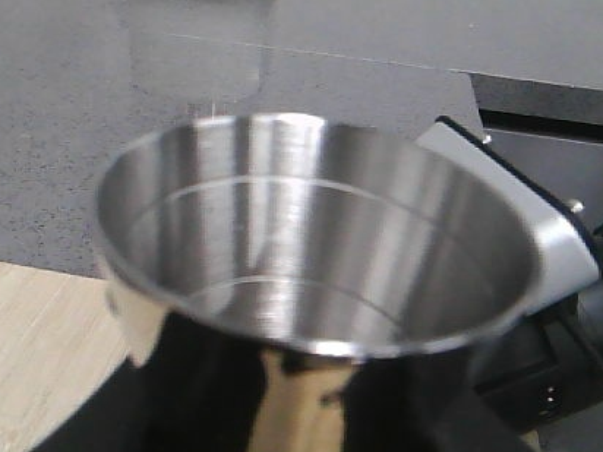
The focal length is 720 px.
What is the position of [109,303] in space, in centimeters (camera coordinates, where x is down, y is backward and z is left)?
(3.7, -35.3, 9.3)

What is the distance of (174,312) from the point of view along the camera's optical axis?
2.83 inches

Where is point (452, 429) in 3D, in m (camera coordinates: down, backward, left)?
(0.022, -0.081, -0.016)

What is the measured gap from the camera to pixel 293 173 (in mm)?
121

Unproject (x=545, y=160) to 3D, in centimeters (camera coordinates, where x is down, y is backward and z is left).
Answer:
(-7.4, -81.1, -27.1)

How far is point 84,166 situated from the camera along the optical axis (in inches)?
19.75

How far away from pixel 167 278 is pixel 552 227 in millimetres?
129

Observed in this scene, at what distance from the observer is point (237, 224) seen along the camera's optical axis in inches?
4.79

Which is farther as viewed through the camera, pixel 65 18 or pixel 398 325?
pixel 65 18

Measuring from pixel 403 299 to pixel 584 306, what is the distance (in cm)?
16.3

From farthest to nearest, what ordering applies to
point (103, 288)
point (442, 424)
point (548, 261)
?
point (103, 288), point (548, 261), point (442, 424)

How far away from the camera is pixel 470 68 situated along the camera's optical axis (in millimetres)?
775

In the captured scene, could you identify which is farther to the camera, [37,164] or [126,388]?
[37,164]

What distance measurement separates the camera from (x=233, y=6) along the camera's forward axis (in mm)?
887

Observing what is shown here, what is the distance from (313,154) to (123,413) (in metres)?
0.055

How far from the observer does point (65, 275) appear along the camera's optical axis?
1.205 ft

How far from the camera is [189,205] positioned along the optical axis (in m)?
0.114

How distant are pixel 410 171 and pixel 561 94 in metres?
0.711

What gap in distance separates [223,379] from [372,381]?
0.015m

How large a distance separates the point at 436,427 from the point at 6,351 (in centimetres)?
27.9

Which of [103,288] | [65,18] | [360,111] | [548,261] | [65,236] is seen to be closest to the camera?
[548,261]

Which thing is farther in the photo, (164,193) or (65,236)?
(65,236)

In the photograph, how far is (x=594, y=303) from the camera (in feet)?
0.861
